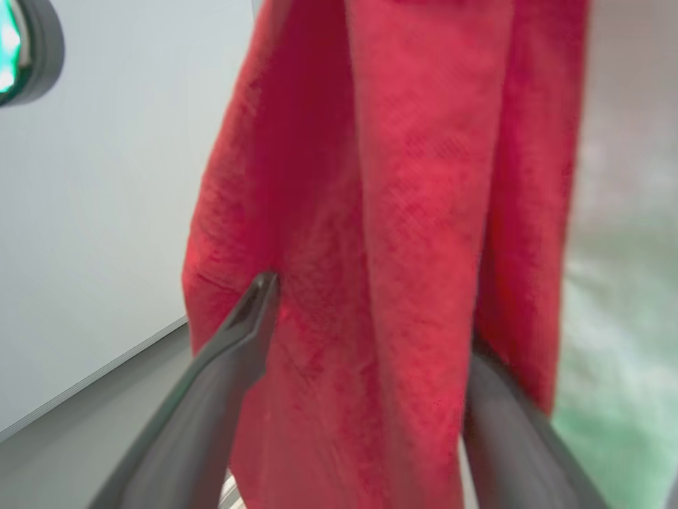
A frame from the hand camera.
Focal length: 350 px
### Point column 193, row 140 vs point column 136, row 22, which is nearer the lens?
point column 136, row 22

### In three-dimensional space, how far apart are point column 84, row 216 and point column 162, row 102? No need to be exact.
203 millimetres

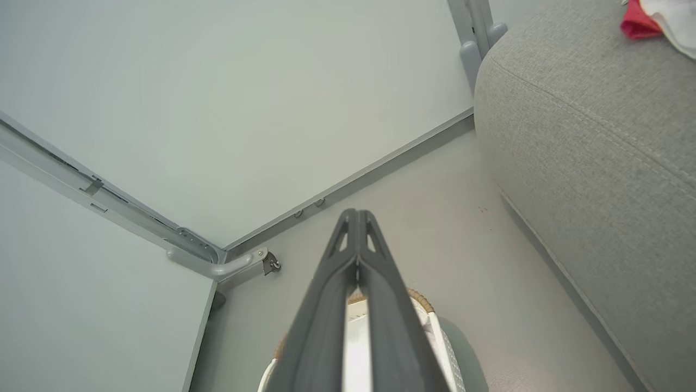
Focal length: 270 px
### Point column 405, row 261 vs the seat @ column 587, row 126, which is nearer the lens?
the seat @ column 587, row 126

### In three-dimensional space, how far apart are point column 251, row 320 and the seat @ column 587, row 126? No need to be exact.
879 millimetres

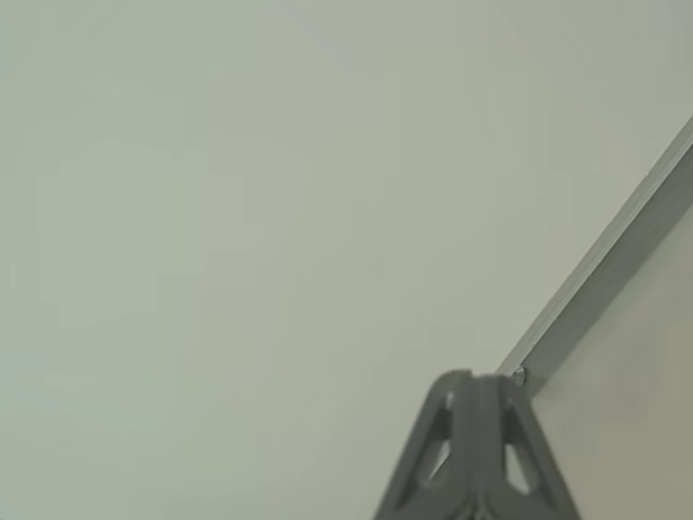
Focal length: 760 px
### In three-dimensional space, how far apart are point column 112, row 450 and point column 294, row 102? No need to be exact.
465 millimetres

